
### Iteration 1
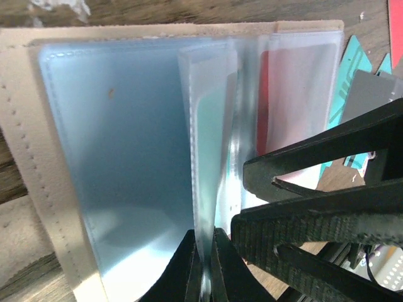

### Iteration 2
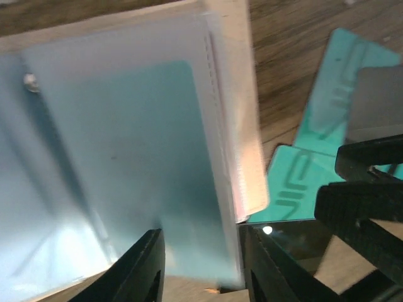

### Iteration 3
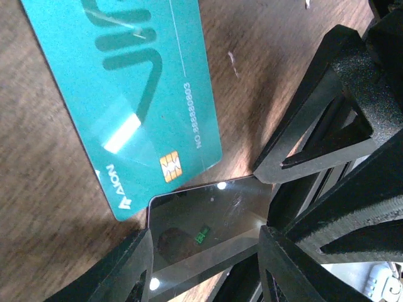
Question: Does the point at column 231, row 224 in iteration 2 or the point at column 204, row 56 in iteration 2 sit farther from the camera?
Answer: the point at column 231, row 224 in iteration 2

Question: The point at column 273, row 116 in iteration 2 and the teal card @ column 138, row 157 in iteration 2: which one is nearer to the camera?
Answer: the teal card @ column 138, row 157 in iteration 2

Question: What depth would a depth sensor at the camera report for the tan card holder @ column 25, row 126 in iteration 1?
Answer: around 6.1 centimeters

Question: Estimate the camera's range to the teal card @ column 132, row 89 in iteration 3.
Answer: around 8.0 centimeters

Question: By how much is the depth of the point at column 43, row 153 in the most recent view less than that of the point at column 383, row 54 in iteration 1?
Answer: 13.2 centimeters

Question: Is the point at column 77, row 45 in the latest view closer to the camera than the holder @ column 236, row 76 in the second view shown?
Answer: yes

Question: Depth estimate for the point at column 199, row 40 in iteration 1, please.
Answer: around 8.4 centimeters

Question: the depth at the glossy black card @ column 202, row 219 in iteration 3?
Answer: around 11.6 centimeters

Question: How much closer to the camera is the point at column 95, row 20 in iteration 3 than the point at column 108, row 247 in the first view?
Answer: 2.0 centimeters

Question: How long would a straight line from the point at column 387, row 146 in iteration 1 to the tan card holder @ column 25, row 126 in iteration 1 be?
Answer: around 12.6 centimeters

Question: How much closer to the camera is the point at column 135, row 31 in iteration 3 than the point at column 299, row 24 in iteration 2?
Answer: 3.6 centimeters

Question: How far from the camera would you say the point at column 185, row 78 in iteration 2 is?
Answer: around 9.8 centimeters

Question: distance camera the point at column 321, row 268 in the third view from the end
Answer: around 7.6 centimeters

